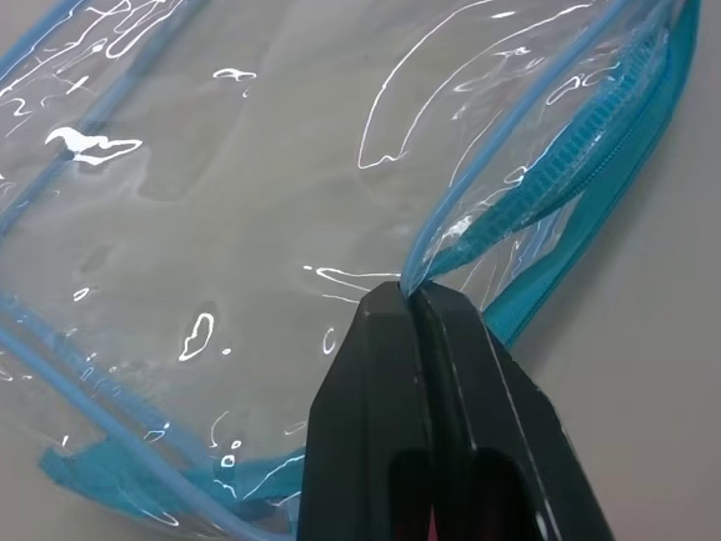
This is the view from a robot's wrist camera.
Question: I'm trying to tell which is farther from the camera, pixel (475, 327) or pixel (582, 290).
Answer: Pixel (582, 290) is the farther one.

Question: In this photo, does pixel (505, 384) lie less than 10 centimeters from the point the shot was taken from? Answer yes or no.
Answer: Yes.

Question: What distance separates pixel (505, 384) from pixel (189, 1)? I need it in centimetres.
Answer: About 19.4 centimeters apart.

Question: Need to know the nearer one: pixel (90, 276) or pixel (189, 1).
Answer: Pixel (90, 276), I think.

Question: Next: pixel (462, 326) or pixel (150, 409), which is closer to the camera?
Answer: The nearer one is pixel (462, 326).

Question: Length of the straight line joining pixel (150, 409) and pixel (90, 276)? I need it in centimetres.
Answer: Around 5.7 centimeters, point to point.

